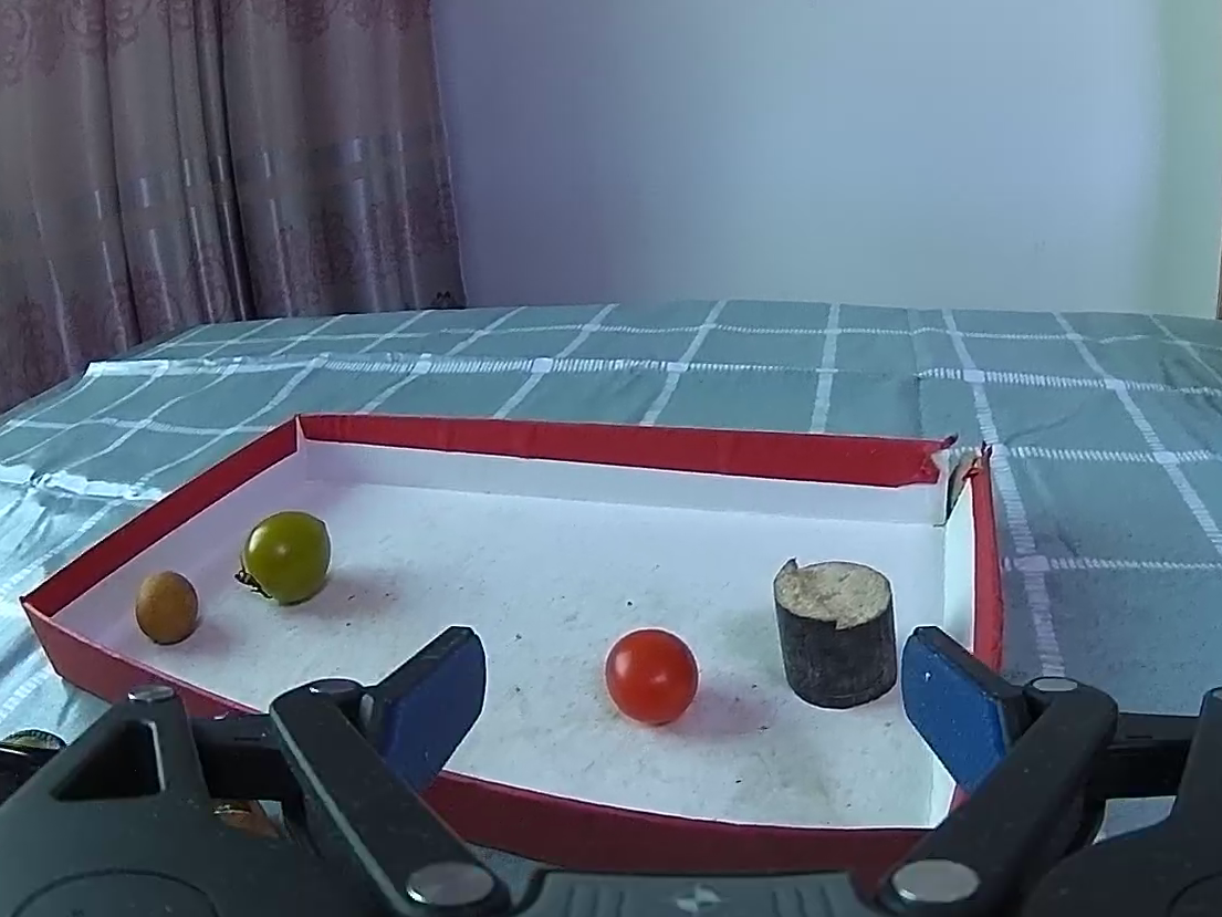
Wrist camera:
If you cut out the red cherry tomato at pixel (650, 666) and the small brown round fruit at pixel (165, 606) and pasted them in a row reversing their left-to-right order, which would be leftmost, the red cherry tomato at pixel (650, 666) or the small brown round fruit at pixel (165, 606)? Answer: the red cherry tomato
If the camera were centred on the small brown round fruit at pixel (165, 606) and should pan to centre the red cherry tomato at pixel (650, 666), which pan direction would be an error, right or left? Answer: left
